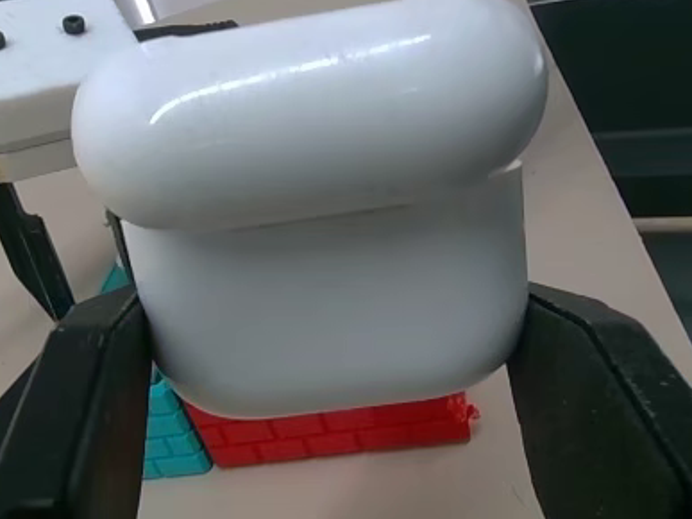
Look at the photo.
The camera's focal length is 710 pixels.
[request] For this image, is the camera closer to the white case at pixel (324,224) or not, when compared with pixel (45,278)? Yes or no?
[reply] Yes
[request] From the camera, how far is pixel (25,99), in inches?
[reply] 6.1 inches
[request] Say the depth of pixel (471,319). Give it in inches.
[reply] 3.4 inches
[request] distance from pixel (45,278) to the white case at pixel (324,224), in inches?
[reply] 7.8 inches
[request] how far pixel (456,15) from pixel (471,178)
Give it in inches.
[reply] 0.7 inches
